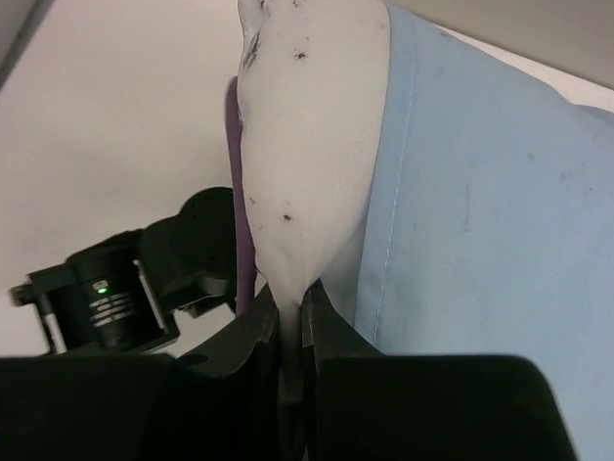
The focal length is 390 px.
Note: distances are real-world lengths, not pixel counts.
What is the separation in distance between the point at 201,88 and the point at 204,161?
10.8cm

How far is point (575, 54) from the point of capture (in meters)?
0.452

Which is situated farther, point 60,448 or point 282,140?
point 282,140

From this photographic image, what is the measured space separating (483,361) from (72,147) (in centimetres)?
63.3

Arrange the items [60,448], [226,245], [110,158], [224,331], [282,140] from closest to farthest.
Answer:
[60,448] < [224,331] < [282,140] < [226,245] < [110,158]

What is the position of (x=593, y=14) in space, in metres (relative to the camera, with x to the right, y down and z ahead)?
(0.298, -0.225, 0.397)

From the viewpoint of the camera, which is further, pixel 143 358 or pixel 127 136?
pixel 127 136

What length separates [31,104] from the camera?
1.869 ft

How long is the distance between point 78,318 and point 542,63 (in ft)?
1.891

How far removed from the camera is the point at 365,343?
0.084m

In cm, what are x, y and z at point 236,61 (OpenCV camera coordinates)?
(-9.9, -23.5, 53.8)

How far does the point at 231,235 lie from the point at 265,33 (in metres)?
0.113

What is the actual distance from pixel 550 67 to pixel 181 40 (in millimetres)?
501

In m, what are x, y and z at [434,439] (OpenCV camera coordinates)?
(0.010, 0.016, 0.029)

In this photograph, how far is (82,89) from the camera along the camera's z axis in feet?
1.844

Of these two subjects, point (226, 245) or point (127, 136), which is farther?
point (127, 136)

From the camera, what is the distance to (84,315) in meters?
0.230

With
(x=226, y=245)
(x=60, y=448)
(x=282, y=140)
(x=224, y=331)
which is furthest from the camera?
(x=226, y=245)

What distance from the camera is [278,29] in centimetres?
13.8

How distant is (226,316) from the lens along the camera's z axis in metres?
0.473

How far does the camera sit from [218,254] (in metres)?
0.214

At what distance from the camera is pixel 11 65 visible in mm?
587

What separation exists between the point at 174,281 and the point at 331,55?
143 mm
